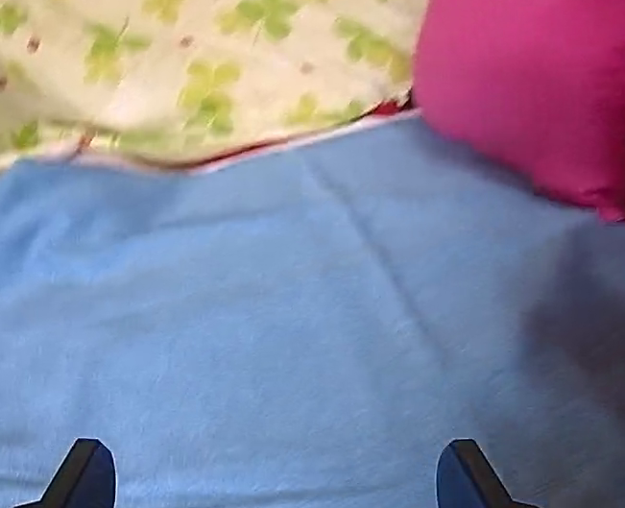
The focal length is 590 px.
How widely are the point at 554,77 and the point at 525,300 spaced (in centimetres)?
21.5

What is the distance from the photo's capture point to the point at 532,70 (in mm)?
502

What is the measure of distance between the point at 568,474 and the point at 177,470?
0.753 ft

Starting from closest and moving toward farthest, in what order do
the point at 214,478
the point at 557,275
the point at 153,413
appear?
the point at 214,478 < the point at 153,413 < the point at 557,275

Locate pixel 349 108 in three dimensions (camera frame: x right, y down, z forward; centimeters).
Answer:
(5.8, -22.1, 87.1)

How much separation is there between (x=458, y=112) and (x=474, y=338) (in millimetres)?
330

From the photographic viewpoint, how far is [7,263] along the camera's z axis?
0.579 meters

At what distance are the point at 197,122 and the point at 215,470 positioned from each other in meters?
0.608

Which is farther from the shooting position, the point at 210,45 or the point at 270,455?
the point at 210,45

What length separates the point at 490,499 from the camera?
92 mm

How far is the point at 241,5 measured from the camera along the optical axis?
0.897m

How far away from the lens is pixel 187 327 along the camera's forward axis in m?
0.455

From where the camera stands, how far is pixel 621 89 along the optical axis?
1.443 feet

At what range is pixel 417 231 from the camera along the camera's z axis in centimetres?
51.2

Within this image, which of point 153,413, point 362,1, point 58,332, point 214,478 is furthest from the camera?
point 362,1

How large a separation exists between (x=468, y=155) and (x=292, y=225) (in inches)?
9.23

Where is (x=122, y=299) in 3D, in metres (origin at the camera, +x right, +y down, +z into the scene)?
(-0.172, 0.040, 0.513)

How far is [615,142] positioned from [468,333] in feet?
0.768

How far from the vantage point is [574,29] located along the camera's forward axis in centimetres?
45.4

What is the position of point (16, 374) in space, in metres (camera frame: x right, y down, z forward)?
(-0.248, 0.099, 0.442)

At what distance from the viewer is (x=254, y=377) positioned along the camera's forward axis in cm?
39.3

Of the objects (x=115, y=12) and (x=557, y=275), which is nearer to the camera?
(x=557, y=275)
